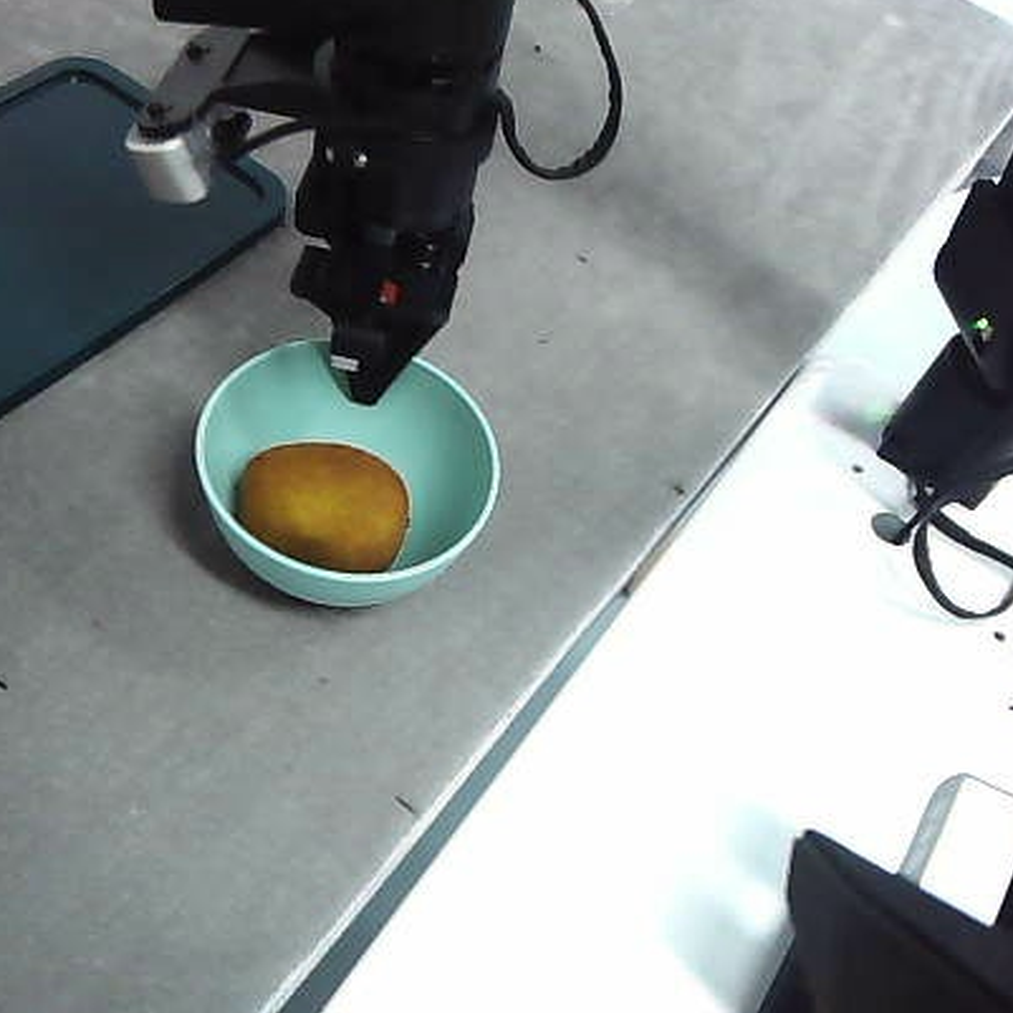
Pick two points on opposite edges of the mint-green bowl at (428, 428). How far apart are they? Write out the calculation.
Physical size ~ 12.1 cm
Edge pixels: (195, 452), (494, 503)
Size in pixels = sqrt((494 - 195)**2 + (503 - 452)**2) = 303 px
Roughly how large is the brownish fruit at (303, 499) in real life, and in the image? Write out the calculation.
Physical size ~ 7.0 cm
Edge pixels: (240, 485), (407, 523)
Size in pixels = sqrt((407 - 240)**2 + (523 - 485)**2) = 171 px
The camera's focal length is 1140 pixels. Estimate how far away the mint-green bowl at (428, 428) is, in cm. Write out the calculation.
Depth = focal length * physical size / size in pixels = 1140 * 12.1 / 303 = 45.5 cm
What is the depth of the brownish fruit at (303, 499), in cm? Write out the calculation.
Depth = focal length * physical size / size in pixels = 1140 * 7.0 / 171 = 46.7 cm
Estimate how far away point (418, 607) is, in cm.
48.4
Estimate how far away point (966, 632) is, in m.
0.527
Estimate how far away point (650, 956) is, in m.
0.415
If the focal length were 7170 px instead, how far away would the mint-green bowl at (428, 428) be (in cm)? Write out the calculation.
Depth = focal length * physical size / size in pixels = 7170 * 12.1 / 303 = 286.3 cm
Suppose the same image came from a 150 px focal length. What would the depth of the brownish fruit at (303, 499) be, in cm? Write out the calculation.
Depth = focal length * physical size / size in pixels = 150 * 7.0 / 171 = 6.1 cm
